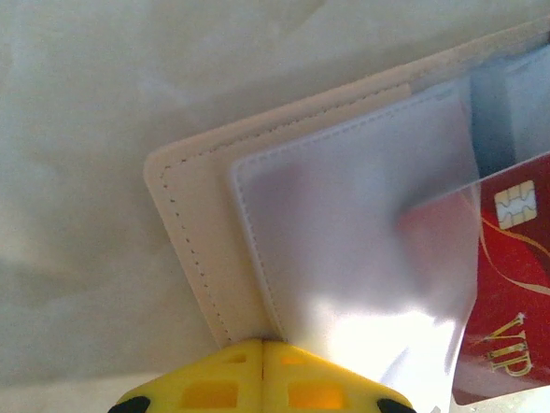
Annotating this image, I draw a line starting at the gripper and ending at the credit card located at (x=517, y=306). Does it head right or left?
right
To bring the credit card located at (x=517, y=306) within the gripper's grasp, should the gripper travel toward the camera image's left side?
no
